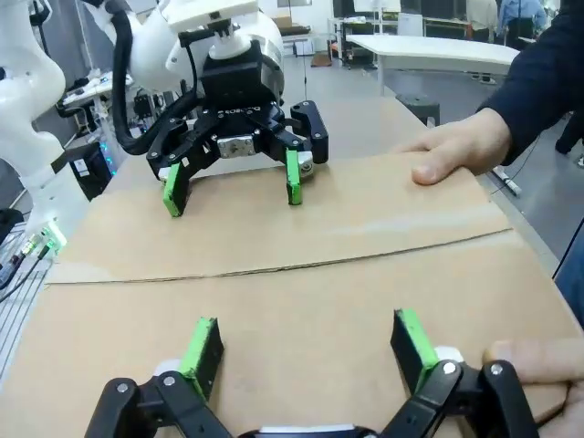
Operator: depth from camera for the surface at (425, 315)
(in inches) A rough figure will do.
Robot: The depth is 6 inches.
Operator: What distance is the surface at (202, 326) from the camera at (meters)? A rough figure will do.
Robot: Its depth is about 0.13 meters.
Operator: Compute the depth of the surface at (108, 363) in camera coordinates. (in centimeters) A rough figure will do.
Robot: Around 14 centimeters.
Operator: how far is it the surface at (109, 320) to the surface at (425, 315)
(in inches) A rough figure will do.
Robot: Around 7 inches.
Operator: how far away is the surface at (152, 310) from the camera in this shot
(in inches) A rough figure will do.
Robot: Somewhere near 6 inches.
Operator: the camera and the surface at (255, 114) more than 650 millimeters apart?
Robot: No
